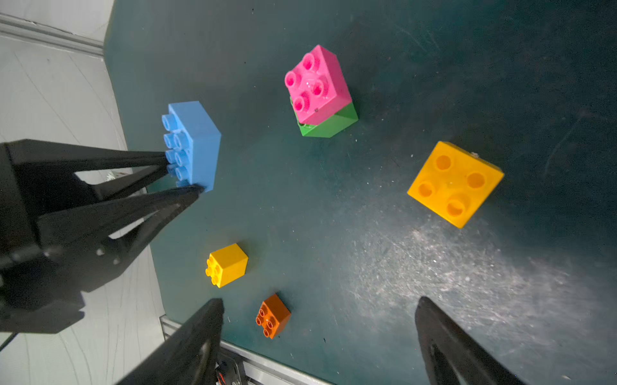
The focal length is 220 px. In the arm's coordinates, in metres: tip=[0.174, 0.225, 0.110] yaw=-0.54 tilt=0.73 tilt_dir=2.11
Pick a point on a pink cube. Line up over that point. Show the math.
Pink cube: pixel (316, 83)
Where the gripper would land: (393, 241)
Error right in the image: about -0.030 m
Error up in the image: about 0.103 m
Image right, in the arm's axes = (cos(yaw), sin(yaw)) = (cos(-0.54), sin(-0.54)) = (0.858, -0.514)
Image up, in the arm's axes = (-sin(yaw), cos(yaw)) = (0.514, 0.858)
Move = error right * image right + error up * image up = -0.030 * (0.858, -0.514) + 0.103 * (0.514, 0.858) = (0.027, 0.104) m
New position = tip + move = (0.174, 0.225) + (0.027, 0.104) = (0.201, 0.329) m
Length of the move = sqrt(0.027^2 + 0.104^2) = 0.107 m
Already lined up (within 0.02 m)? 0.107 >= 0.02, so no
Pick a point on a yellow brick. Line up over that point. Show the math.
Yellow brick: pixel (455, 182)
Where the gripper would land: (393, 241)
Error right in the image: about 0.041 m
Error up in the image: about 0.052 m
Image right, in the arm's axes = (cos(yaw), sin(yaw)) = (cos(-0.54), sin(-0.54)) = (0.858, -0.514)
Image up, in the arm's axes = (-sin(yaw), cos(yaw)) = (0.514, 0.858)
Move = error right * image right + error up * image up = 0.041 * (0.858, -0.514) + 0.052 * (0.514, 0.858) = (0.062, 0.024) m
New position = tip + move = (0.174, 0.225) + (0.062, 0.024) = (0.236, 0.249) m
Length of the move = sqrt(0.062^2 + 0.024^2) = 0.066 m
Already lined up (within 0.02 m)? 0.066 >= 0.02, so no
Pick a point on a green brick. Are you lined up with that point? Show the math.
Green brick: pixel (345, 116)
Where the gripper would land: (393, 241)
Error right in the image: about -0.032 m
Error up in the image: about 0.090 m
Image right, in the arm's axes = (cos(yaw), sin(yaw)) = (cos(-0.54), sin(-0.54)) = (0.858, -0.514)
Image up, in the arm's axes = (-sin(yaw), cos(yaw)) = (0.514, 0.858)
Move = error right * image right + error up * image up = -0.032 * (0.858, -0.514) + 0.090 * (0.514, 0.858) = (0.019, 0.094) m
New position = tip + move = (0.174, 0.225) + (0.019, 0.094) = (0.193, 0.319) m
Length of the move = sqrt(0.019^2 + 0.094^2) = 0.096 m
Lined up (within 0.02 m)? 0.096 >= 0.02, so no
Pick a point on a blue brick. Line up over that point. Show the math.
Blue brick: pixel (193, 137)
Where the gripper would land: (393, 241)
Error right in the image: about -0.097 m
Error up in the image: about 0.075 m
Image right, in the arm's axes = (cos(yaw), sin(yaw)) = (cos(-0.54), sin(-0.54)) = (0.858, -0.514)
Image up, in the arm's axes = (-sin(yaw), cos(yaw)) = (0.514, 0.858)
Move = error right * image right + error up * image up = -0.097 * (0.858, -0.514) + 0.075 * (0.514, 0.858) = (-0.045, 0.114) m
New position = tip + move = (0.174, 0.225) + (-0.045, 0.114) = (0.129, 0.339) m
Length of the move = sqrt((-0.045)^2 + 0.114^2) = 0.123 m
Already lined up (within 0.02 m)? 0.123 >= 0.02, so no
